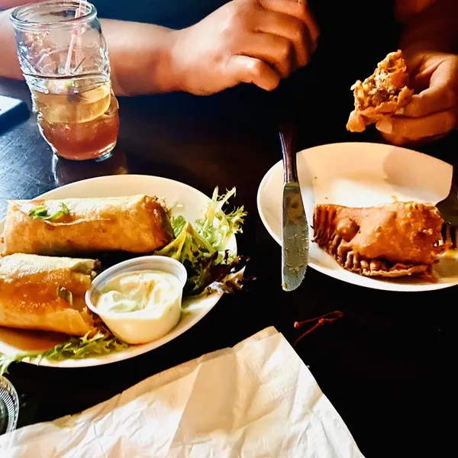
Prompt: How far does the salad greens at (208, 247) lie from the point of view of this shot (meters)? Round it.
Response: Around 0.61 m.

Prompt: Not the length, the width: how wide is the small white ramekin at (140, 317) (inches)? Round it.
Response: Just about 3 in.

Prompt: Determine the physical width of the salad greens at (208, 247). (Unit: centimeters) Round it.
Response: Looks like 7 cm.

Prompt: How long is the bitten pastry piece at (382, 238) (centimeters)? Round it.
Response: Around 11 cm long.

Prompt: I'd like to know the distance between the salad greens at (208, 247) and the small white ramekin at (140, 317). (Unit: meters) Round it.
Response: About 0.11 m apart.

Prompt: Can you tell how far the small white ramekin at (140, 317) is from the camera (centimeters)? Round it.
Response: About 52 cm from the camera.

